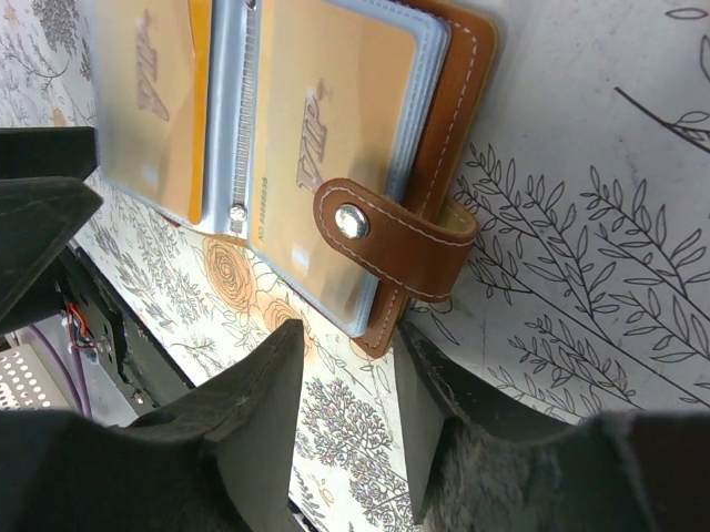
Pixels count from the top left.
depth of point (x=414, y=360)
1: 10.7 cm 2: 3.4 cm 3: 7.3 cm 4: 5.0 cm
1

depth of point (x=145, y=336)
1: 69.3 cm 2: 32.2 cm
2

depth of point (x=523, y=124)
1: 10.4 cm 2: 14.8 cm
1

depth of point (x=442, y=259)
1: 54.2 cm 2: 24.8 cm 3: 118.7 cm 4: 11.3 cm
4

depth of point (x=389, y=345)
1: 15.4 cm 2: 7.1 cm
1

depth of point (x=104, y=151)
1: 19.3 cm 2: 38.0 cm 3: 74.9 cm
1

How far from the camera would you say point (x=160, y=355) is?
1: 59.5 cm 2: 31.4 cm 3: 16.6 cm
2

If you measured straight from point (x=442, y=259) to point (x=389, y=345) with a ruler, what would you get?
1: 5.0 cm 2: 8.0 cm
1

